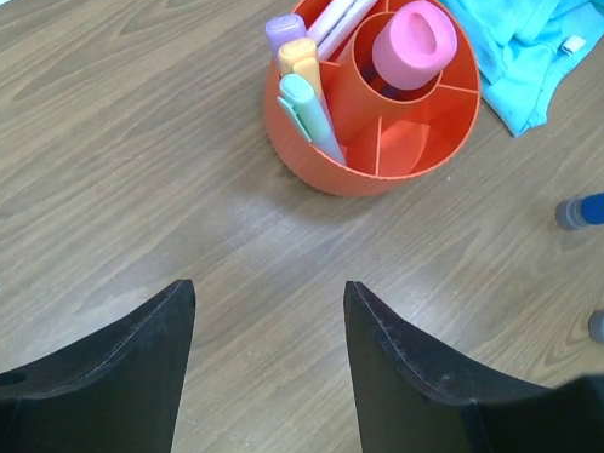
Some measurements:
direct distance the surface at x=91, y=402–the surface at x=235, y=22 (inches): 15.6
direct distance the surface at x=114, y=9–the surface at x=152, y=419 (inches): 15.0
direct distance the surface at x=285, y=221–the surface at x=66, y=426 (inches): 13.2
the surface at x=91, y=402 distance to camera (inches): 2.8
